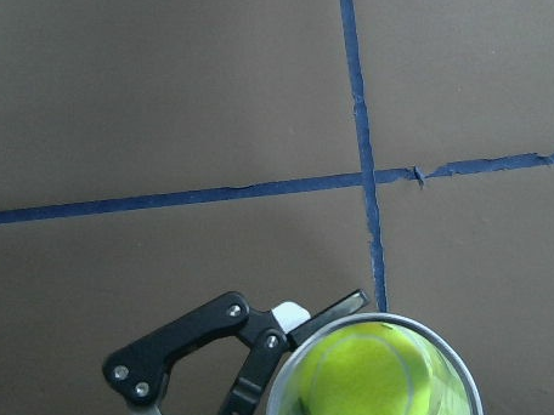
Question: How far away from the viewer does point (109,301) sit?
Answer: 43.6 centimeters

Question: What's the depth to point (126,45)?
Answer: 45.8 centimeters

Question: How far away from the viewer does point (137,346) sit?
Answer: 22.0 centimeters

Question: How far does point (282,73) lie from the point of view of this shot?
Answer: 43.8 centimeters

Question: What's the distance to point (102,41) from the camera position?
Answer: 46.2 centimeters

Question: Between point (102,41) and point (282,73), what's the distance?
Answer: 14.8 centimeters

